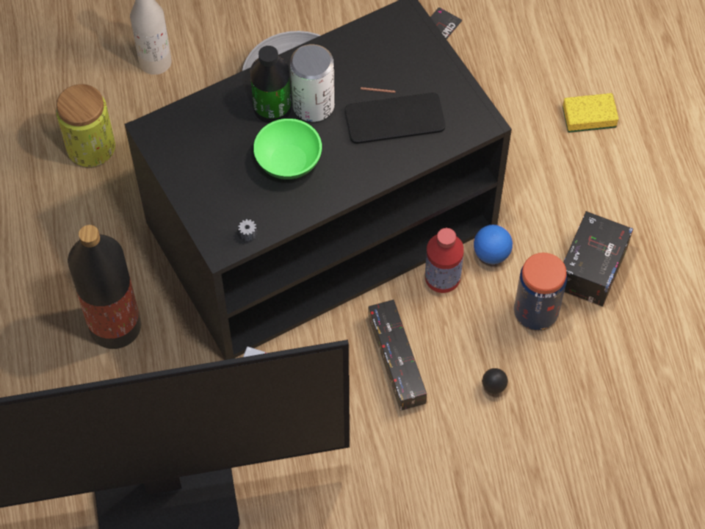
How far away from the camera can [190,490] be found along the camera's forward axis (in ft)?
8.549

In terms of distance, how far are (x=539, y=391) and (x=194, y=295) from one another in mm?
593

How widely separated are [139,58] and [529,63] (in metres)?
0.716

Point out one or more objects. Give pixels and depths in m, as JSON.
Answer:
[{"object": "jar", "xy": [540, 291], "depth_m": 2.633}, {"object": "ball", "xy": [495, 380], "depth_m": 2.663}]

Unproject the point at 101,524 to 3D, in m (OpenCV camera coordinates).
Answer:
(-0.395, 0.410, 2.578)

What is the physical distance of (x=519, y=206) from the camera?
2.868m

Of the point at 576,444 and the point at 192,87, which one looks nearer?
the point at 576,444

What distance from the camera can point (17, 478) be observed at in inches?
95.60

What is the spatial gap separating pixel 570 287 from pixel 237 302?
57.5 cm

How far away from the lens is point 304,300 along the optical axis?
2.766 metres

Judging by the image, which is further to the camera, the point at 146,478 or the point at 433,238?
the point at 433,238

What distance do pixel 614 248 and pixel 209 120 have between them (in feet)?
2.338

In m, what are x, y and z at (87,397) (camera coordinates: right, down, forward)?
(-0.362, 0.182, 2.233)

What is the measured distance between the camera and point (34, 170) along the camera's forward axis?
2907 millimetres

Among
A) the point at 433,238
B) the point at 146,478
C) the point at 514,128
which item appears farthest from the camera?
the point at 514,128

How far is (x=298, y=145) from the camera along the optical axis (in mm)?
2557

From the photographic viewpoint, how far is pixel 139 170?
265.3cm

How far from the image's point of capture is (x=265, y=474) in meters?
2.629
